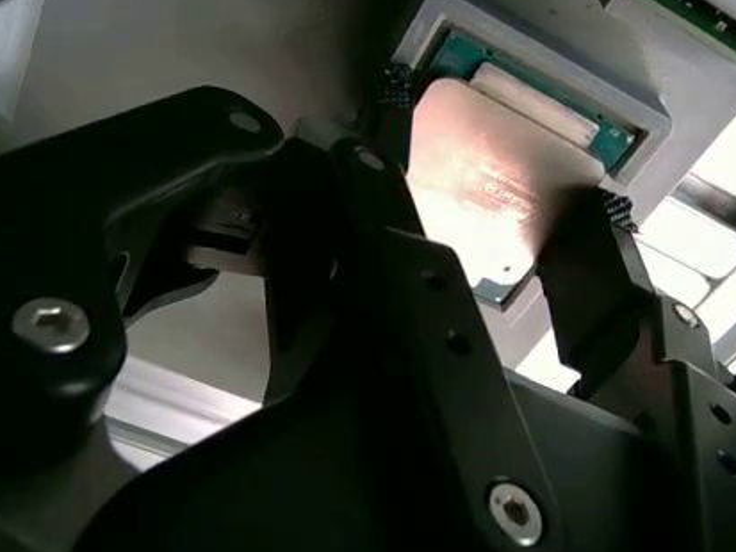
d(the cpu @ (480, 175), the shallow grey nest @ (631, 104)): 3.4 centimeters
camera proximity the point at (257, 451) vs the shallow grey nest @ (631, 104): the point at (257, 451)
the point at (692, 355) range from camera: 10.5 centimeters
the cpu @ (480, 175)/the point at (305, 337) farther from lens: the cpu @ (480, 175)
